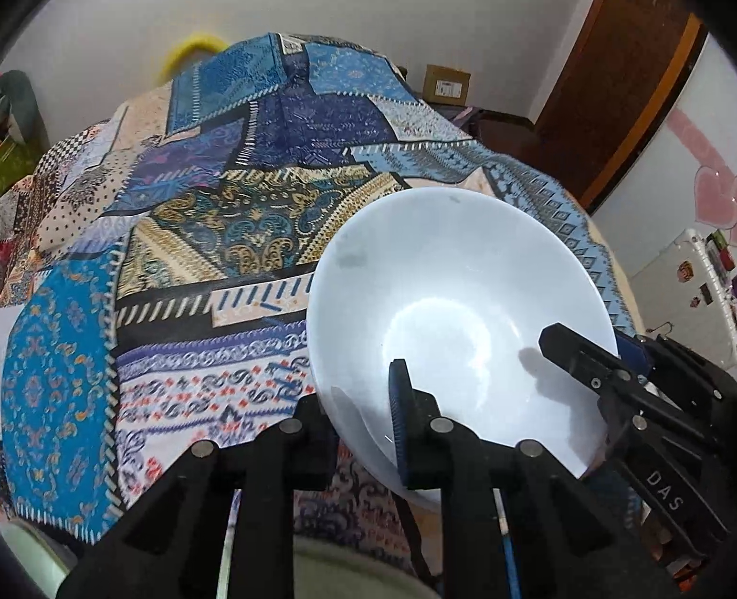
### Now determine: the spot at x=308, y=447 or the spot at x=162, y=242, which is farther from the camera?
The spot at x=162, y=242.

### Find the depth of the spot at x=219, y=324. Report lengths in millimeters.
167mm.

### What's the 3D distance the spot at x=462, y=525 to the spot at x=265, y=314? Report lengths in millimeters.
160mm.

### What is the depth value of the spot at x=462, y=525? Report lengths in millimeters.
43mm.

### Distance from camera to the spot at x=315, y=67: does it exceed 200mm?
Yes.

